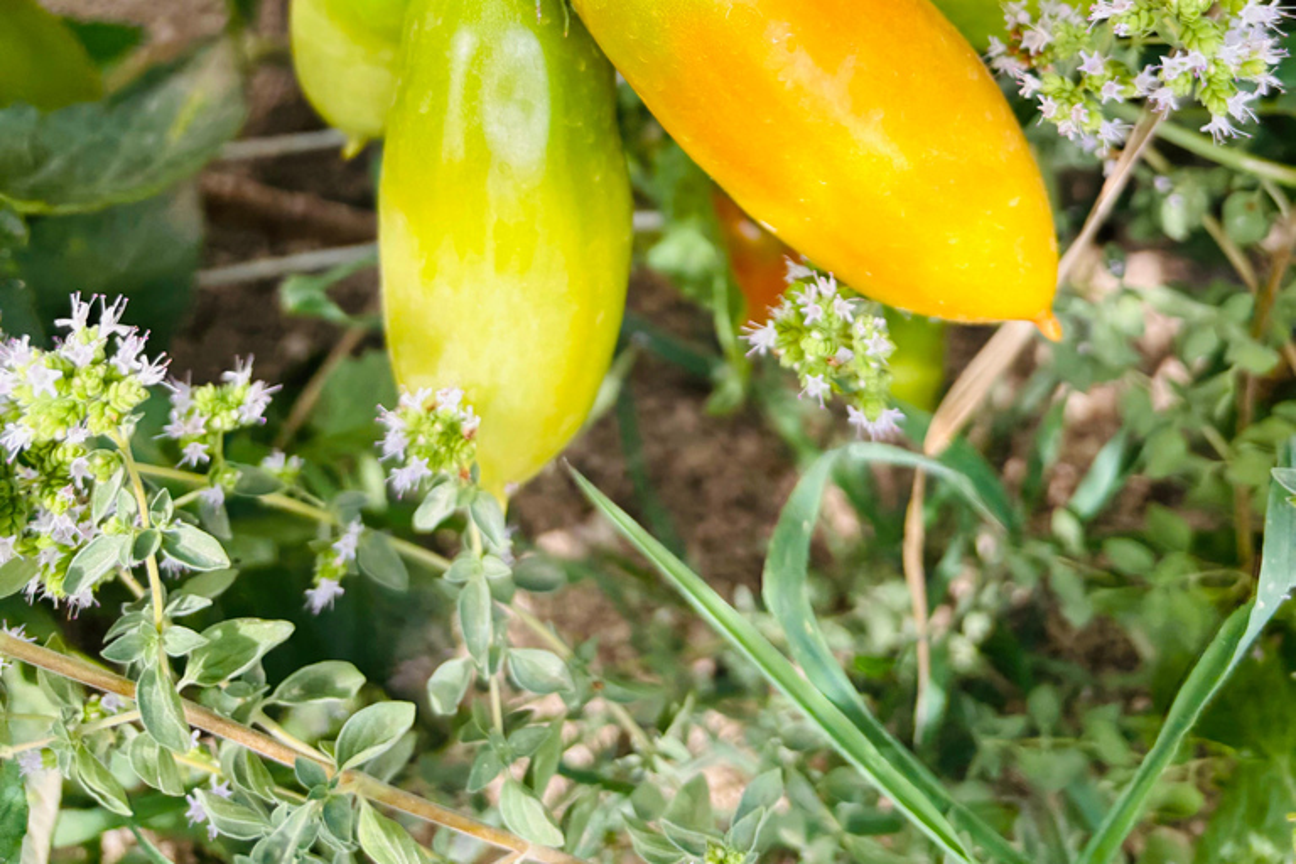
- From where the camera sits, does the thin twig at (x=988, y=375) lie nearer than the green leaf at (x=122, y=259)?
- Yes
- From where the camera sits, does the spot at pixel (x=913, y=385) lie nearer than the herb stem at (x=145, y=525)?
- No
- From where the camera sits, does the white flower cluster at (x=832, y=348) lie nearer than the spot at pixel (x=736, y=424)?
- Yes
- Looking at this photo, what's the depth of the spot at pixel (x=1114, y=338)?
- Approx. 32.6 centimeters
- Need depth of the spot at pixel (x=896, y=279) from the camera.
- Approx. 28.0 centimeters
